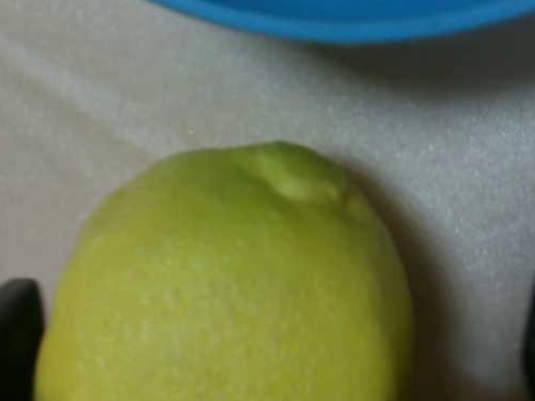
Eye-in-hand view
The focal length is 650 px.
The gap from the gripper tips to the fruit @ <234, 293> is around 4.3 centimetres.
